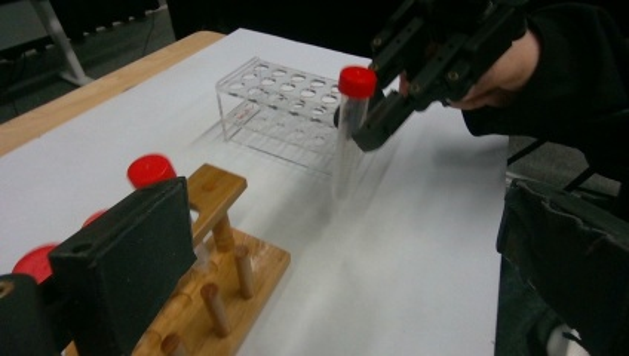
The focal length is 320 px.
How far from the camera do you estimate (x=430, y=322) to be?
0.786ft

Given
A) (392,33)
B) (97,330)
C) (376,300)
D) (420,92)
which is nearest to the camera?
(97,330)

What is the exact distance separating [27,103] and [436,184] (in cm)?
185.0

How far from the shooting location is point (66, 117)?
43.1cm

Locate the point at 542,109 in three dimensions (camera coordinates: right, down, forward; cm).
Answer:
(18.3, -5.6, 25.7)

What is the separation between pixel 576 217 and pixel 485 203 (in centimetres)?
29.0

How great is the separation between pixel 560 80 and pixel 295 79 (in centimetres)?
24.0

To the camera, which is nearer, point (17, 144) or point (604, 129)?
point (604, 129)

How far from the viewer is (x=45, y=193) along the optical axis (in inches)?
12.22

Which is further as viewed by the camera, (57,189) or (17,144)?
(17,144)

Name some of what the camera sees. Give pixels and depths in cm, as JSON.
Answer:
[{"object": "wooden rack", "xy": [214, 273], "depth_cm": 24.4}]

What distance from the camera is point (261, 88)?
1.106 ft

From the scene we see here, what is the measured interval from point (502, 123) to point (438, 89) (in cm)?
12.2

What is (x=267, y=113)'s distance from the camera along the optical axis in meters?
0.36

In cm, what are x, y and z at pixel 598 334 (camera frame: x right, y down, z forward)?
(5.5, 3.0, 6.3)

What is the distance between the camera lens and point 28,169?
331 mm

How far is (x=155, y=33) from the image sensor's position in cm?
206.3

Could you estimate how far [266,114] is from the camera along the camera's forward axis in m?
0.35
